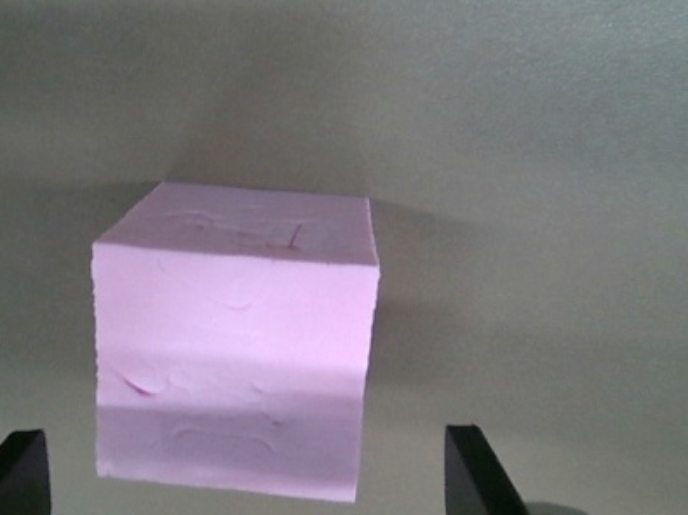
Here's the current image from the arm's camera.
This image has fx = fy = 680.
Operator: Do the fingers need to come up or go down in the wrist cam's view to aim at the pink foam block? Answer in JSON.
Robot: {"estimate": "up"}
